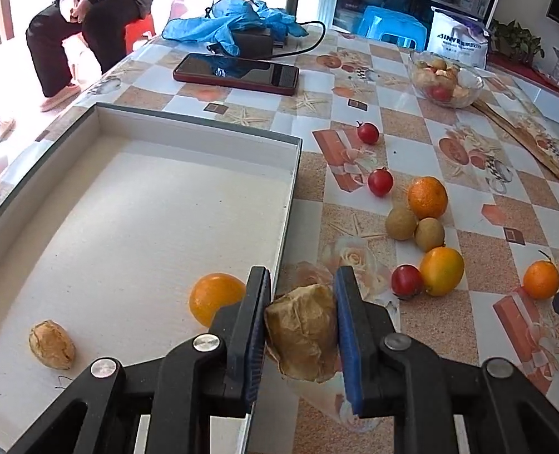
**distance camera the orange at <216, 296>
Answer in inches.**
7.2

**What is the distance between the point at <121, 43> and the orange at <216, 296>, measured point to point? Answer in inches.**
48.3

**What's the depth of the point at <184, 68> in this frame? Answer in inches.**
15.6

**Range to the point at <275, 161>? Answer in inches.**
11.7

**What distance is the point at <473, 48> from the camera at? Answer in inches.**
53.4

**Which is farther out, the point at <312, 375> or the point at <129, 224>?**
point at <129, 224>

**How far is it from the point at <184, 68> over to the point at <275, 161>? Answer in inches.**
8.4

